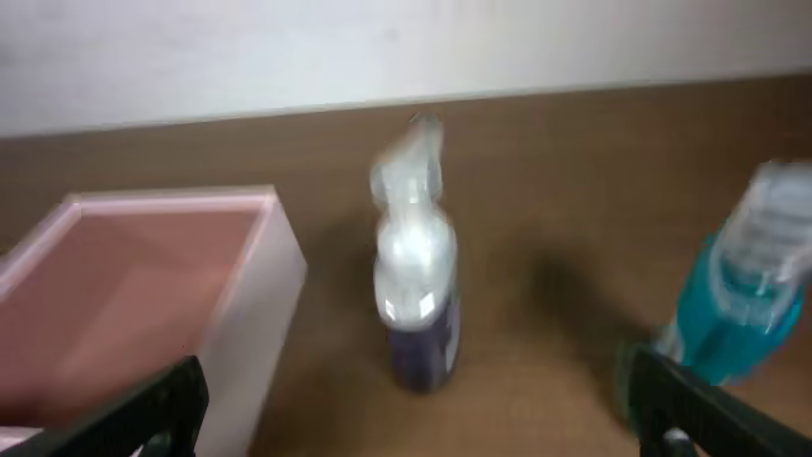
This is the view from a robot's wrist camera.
Query: Compute the depth of the bottle at [415, 264] in camera coordinates. Use a full sentence.
Result: The estimated depth of the bottle at [415, 264] from the camera is 213 mm.
Query: In the left-right direction, how far is the bottle at [415, 264] from the fingers? Use a full sentence.
Result: The arm's lateral step to align the jaws with the bottle at [415, 264] is 6 mm right.
